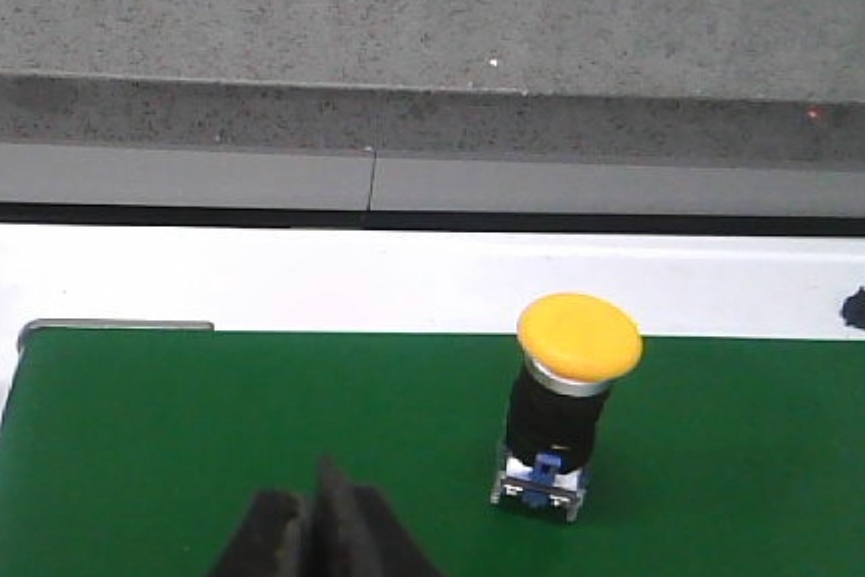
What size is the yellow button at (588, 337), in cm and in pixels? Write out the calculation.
Physical size ≈ 3.7 cm
Edges: (519, 337), (639, 337)
Size in the image = 639 - 519 = 120 px
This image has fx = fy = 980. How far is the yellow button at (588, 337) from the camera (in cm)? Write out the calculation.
Distance = focal length · physical size / size in the image = 980 · 3.7 / 120 = 30.2 cm
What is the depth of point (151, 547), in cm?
32.8
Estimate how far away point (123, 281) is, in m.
0.540
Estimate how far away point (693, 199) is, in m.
0.595
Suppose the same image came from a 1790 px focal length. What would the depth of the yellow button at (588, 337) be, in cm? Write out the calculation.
Distance = focal length · physical size / size in the image = 1790 · 3.7 / 120 = 55.2 cm
